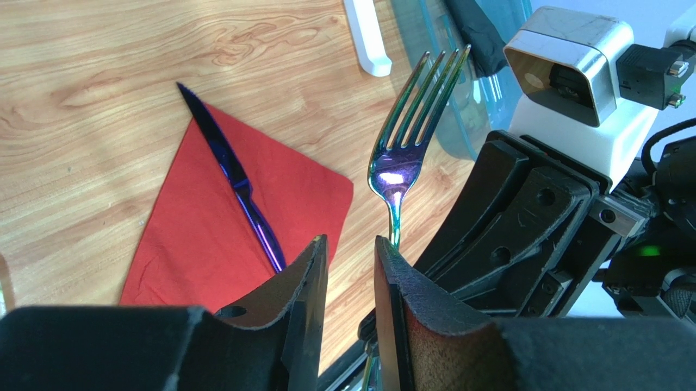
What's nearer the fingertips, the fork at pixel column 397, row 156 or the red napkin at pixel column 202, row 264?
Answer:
Closer one's the fork.
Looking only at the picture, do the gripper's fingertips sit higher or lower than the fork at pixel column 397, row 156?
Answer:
The gripper's fingertips are lower in the picture.
